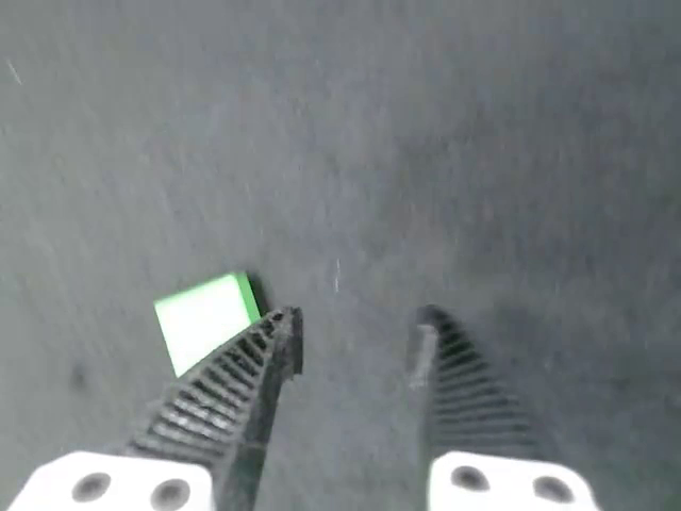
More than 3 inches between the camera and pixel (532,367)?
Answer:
Yep.
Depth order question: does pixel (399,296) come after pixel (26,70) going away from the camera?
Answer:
Nope.
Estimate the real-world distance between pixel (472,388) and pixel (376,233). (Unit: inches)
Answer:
approx 2.8 inches
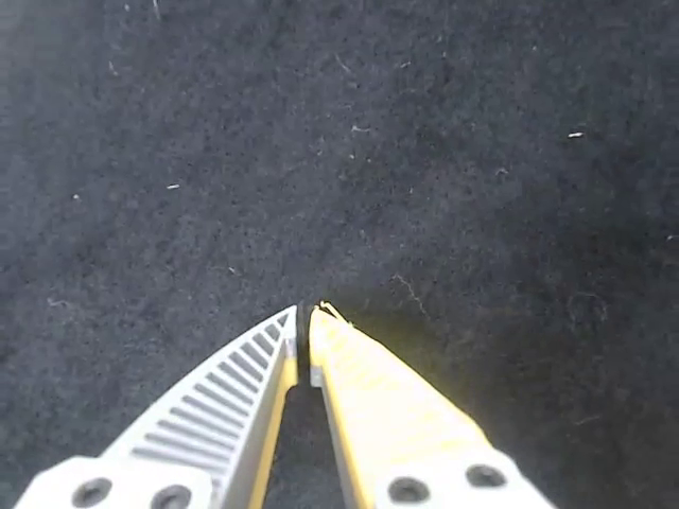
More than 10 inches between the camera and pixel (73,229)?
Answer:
Nope.
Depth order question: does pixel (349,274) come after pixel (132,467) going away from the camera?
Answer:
Yep.
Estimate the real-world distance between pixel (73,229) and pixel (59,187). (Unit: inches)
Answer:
approx 0.5 inches
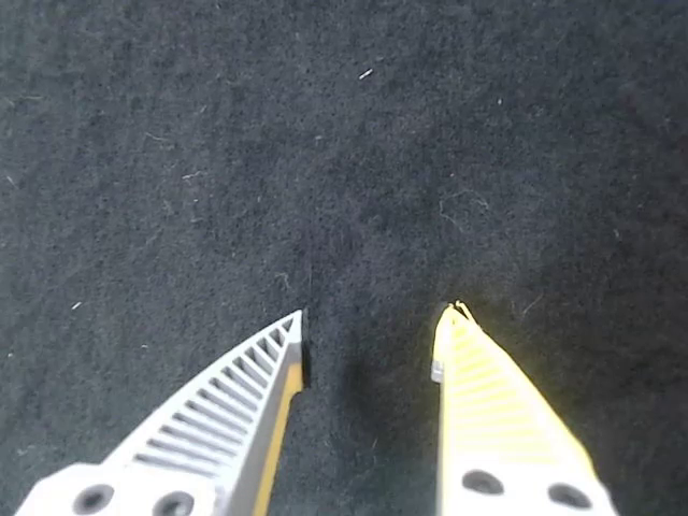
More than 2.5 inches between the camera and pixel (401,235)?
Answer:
Yep.
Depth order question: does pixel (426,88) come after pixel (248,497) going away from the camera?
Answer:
Yep.
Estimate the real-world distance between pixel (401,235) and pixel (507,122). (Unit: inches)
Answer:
approx 1.7 inches
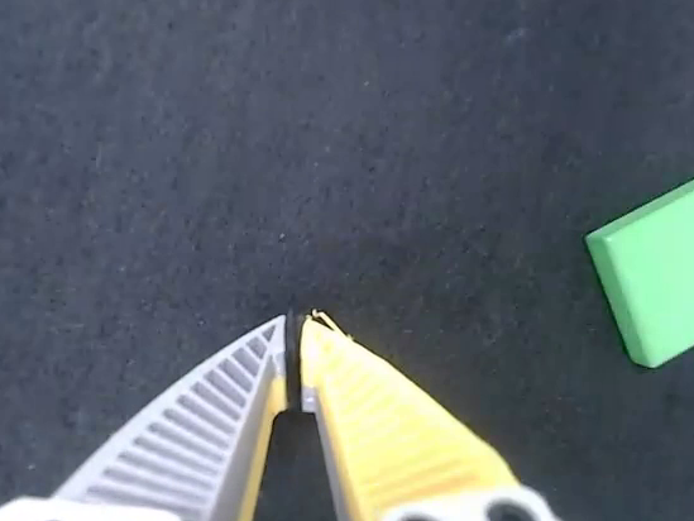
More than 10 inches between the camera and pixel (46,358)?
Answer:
Nope.
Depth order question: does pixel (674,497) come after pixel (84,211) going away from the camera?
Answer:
Yep.
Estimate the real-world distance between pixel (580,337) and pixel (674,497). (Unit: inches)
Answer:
approx 2.1 inches
